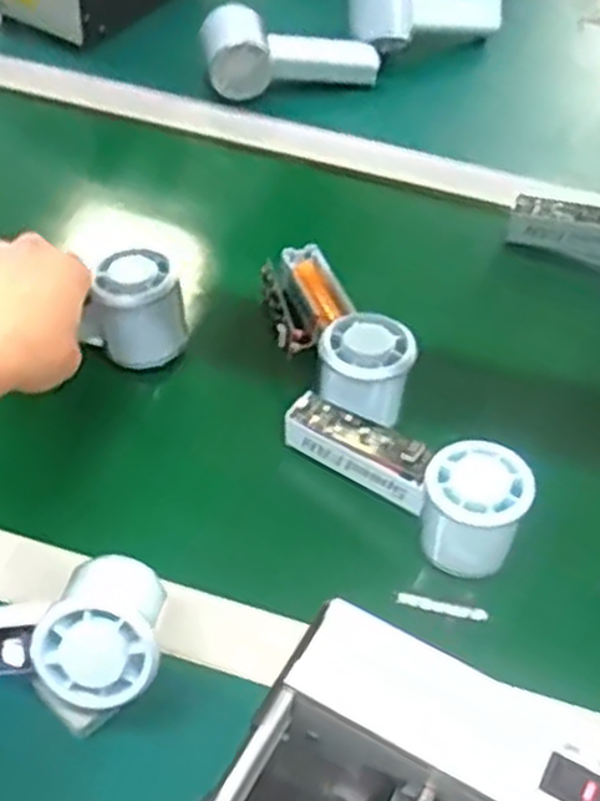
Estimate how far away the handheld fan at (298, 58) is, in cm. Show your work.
Endpoints: (206, 72), (377, 51)
Physical size ≈ 14.9 cm
Size in the image = √((377 - 206)² + (72 - 51)²) = 172 px
Focal length ≈ 910 px
Depth = focal length · physical size / size in the image = 910 · 14.9 / 172 = 78.8 cm
